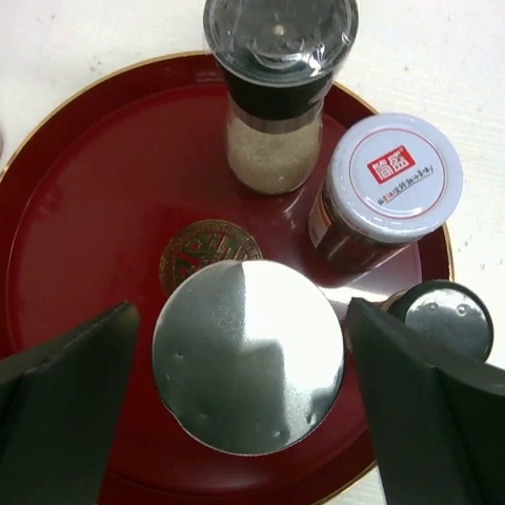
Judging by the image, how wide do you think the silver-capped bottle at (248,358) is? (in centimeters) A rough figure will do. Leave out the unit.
6
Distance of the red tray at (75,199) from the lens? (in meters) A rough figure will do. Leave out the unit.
0.29
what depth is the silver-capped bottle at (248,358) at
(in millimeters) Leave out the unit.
119
